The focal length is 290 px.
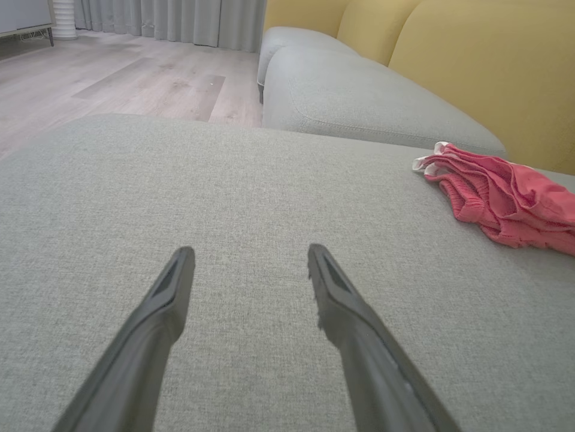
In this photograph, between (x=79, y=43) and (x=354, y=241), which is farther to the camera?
(x=79, y=43)

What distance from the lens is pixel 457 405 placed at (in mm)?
175

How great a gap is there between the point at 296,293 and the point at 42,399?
6.16 inches

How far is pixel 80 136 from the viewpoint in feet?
1.13

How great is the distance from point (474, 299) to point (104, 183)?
13.09 inches

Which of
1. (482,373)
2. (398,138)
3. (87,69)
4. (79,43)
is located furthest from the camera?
(79,43)

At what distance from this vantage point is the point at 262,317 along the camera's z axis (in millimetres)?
186

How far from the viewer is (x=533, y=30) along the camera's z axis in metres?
0.82

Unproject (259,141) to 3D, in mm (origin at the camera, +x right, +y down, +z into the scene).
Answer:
(-38, -101, 401)

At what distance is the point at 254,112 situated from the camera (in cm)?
171.1

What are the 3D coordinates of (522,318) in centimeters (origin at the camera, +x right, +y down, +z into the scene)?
(17.5, 7.7, 23.0)

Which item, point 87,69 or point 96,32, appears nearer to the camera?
point 87,69

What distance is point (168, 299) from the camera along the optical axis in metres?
0.08

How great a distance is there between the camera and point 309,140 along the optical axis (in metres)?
0.44

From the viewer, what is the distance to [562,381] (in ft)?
0.66

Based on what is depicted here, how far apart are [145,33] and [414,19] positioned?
314.2cm

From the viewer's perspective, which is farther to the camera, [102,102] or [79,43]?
[79,43]

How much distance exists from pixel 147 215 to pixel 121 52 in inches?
116.75

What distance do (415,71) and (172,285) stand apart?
1536 mm

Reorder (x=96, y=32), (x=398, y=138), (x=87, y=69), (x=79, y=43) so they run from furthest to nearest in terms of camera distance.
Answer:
(x=96, y=32)
(x=79, y=43)
(x=87, y=69)
(x=398, y=138)

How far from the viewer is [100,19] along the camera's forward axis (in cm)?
312.3

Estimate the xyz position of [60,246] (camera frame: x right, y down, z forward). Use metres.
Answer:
(-0.168, 0.022, 0.195)

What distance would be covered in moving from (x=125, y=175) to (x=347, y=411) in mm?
273
